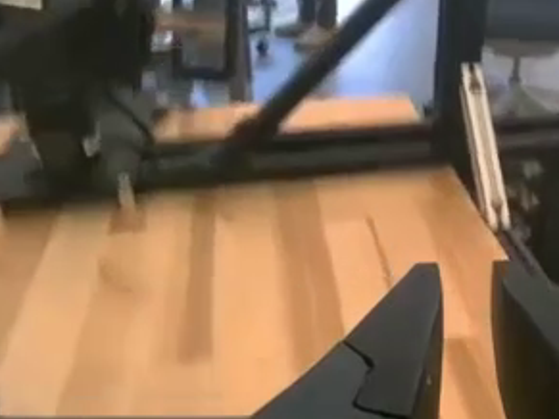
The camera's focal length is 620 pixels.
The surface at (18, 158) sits 63 cm from the camera.
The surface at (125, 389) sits 41 cm from the camera.
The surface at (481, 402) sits 37 cm from the camera.
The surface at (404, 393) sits 6 cm from the camera.
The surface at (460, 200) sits 56 cm from the camera.
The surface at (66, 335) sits 46 cm from the camera.
